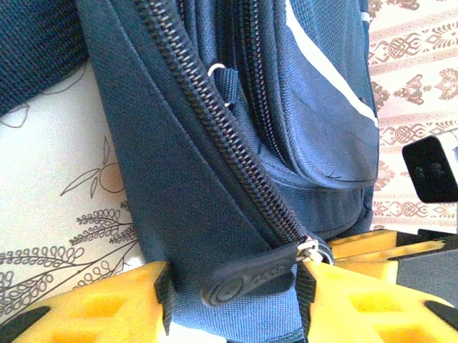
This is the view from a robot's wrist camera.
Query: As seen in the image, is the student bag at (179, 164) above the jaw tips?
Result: yes
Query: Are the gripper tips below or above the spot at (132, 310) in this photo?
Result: above
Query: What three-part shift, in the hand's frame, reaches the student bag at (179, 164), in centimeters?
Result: left by 1.5 cm, up by 4.2 cm, back by 0.3 cm
